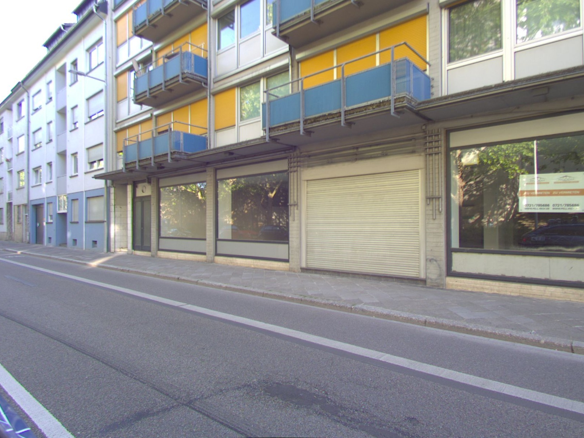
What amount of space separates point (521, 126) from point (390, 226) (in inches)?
128

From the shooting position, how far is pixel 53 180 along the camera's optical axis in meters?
24.4

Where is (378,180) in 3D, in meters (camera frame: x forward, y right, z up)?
(9.00, 2.12, 0.91)

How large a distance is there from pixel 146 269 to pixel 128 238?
5868 mm

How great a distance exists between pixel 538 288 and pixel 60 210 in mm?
26501

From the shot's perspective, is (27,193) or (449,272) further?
(27,193)

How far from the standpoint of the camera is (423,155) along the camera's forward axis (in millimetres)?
8229

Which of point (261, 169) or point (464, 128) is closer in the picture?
point (464, 128)

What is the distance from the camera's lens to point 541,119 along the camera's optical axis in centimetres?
688

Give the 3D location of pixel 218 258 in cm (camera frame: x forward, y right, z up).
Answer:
(1293, -263, -138)

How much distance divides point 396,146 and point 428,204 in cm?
157

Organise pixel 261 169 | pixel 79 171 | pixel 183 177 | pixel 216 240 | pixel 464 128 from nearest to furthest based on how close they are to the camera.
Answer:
pixel 464 128 → pixel 261 169 → pixel 216 240 → pixel 183 177 → pixel 79 171

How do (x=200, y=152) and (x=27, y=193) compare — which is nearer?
(x=200, y=152)

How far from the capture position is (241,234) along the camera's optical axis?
1933 cm

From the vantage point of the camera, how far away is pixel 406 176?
8521 mm

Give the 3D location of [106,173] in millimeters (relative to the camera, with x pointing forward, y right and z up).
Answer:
(18207, -9431, 2229)

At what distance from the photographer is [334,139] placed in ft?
31.8

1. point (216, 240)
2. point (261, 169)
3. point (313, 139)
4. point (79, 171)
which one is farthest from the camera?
point (79, 171)

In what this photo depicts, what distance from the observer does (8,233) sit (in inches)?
1313

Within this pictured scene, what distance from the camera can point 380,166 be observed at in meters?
8.91

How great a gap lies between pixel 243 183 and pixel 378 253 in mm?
6656

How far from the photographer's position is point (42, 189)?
1028 inches

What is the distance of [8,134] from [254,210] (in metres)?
28.9
